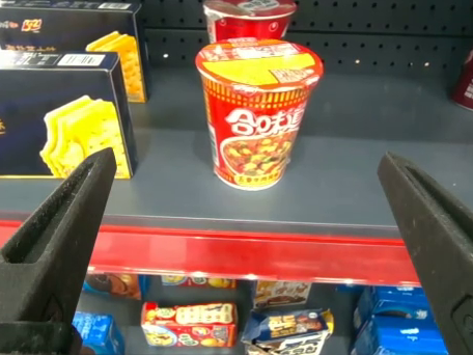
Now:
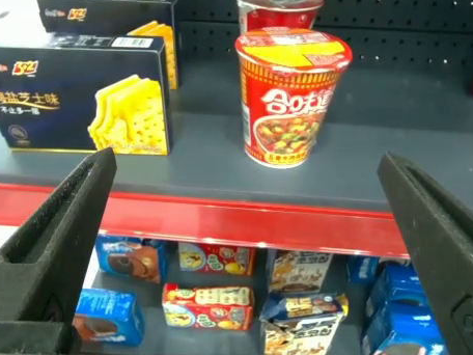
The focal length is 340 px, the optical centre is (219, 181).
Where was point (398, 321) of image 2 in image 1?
[385, 335]
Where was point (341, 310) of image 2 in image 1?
[326, 328]
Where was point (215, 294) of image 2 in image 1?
[196, 312]
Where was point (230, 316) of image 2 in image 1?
[213, 334]
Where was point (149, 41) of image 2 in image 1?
[101, 57]
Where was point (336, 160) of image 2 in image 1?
[312, 179]
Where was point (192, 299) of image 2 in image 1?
[172, 319]
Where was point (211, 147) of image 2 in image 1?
[178, 168]
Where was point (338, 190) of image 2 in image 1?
[314, 214]
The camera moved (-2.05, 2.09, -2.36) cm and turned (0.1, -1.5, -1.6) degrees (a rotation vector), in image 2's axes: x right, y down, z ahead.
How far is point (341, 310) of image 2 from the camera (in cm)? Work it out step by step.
Same point in image 1: (326, 328)
Lens distortion: small
Corrected for the turn = (326, 328) rotated by (-0.1, 1.5, 1.6) degrees = (332, 333)
Shift in y = 333 - 310 = 23 px
Pixels from centre = 333 - 181 = 152 px
Depth = (focal length × move down - pixels from centre × move ahead) / shift = (340 × 2.09 - 152 × (-2.36)) / 23 = (710.6 - (-358.72)) / 23 = 1069.32 / 23 = 46.5 cm
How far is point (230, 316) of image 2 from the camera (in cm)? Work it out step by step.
Same point in image 1: (213, 334)
Lens distortion: small
Corrected for the turn = (213, 334) rotated by (-0.1, 1.5, 1.6) degrees = (218, 335)
Shift in y = 335 - 316 = 19 px
Pixels from centre = 335 - 181 = 154 px
Depth = (focal length × move down - pixels from centre × move ahead) / shift = (340 × 2.09 - 154 × (-2.36)) / 19 = (710.6 - (-363.44)) / 19 = 1074.04 / 19 = 56.5 cm
